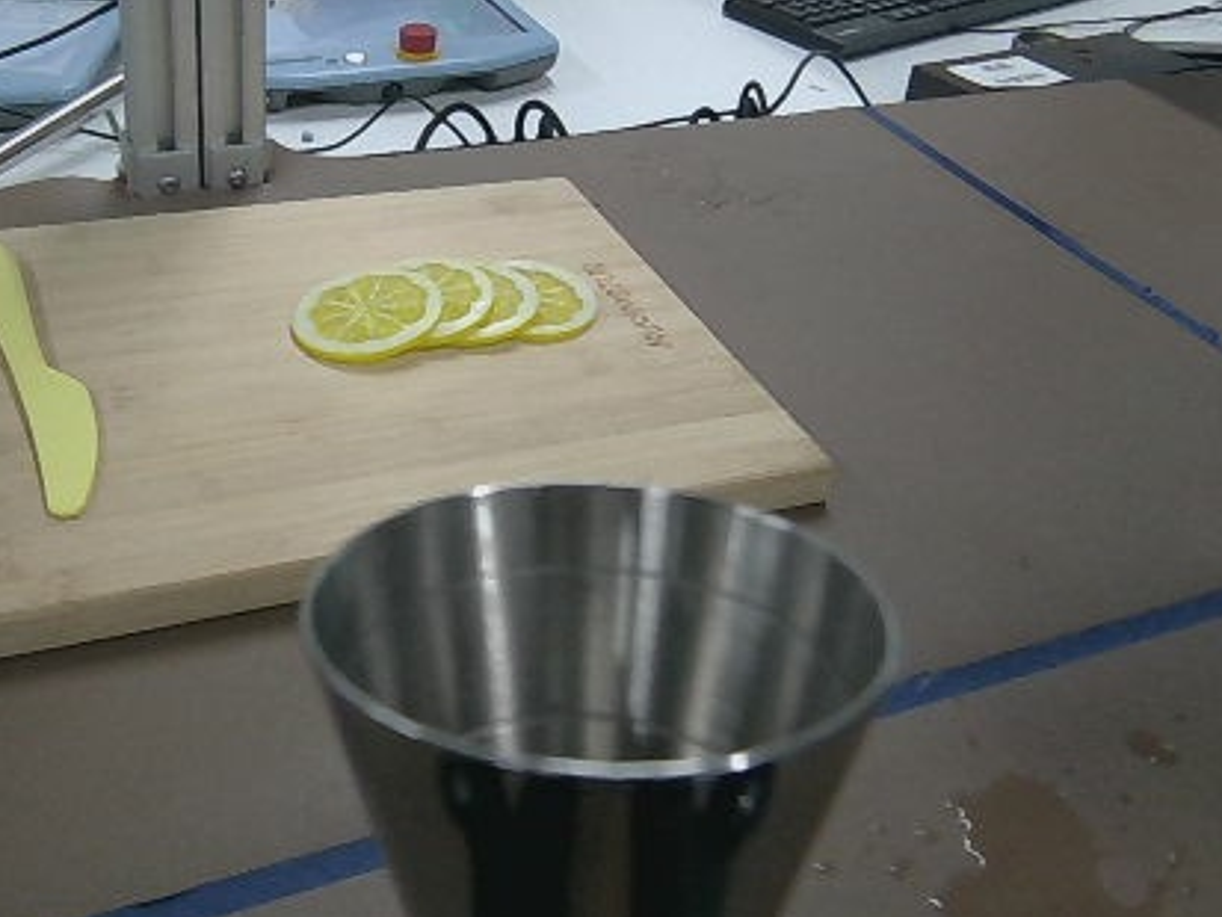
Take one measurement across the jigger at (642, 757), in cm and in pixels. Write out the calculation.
Real span ≈ 4.3 cm
Edges: (350, 757), (847, 757)
Span in pixels = 847 - 350 = 497 px
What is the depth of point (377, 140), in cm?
97.3
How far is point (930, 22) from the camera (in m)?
1.247
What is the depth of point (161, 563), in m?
0.414
